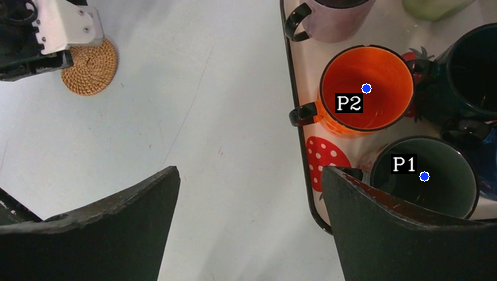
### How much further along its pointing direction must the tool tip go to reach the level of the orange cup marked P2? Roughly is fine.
0.17 meters

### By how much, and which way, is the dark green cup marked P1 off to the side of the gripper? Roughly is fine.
right: 0.20 meters

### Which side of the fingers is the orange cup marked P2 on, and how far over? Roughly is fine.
right: 0.15 meters

